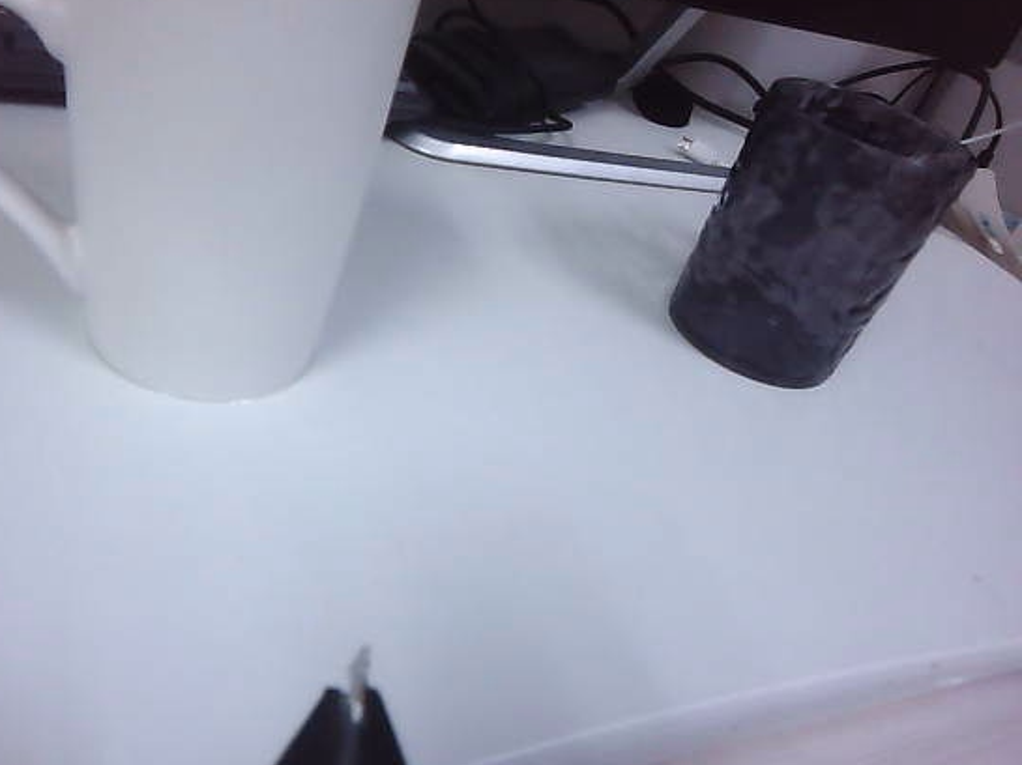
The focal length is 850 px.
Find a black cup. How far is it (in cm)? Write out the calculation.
Pixel: (807, 238)
Edge pixels: (742, 374), (885, 101)
Size in pixels = √((885 − 742)² + (374 − 101)²) = 308 px
Actual size ≈ 11.6 cm
Depth = focal length × actual size / size in pixels = 850 × 11.6 / 308 = 32.0 cm
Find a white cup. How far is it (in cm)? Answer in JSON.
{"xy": [227, 154], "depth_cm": 19.7}
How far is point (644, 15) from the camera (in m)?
0.544
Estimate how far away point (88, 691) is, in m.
0.170
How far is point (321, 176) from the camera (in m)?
0.210
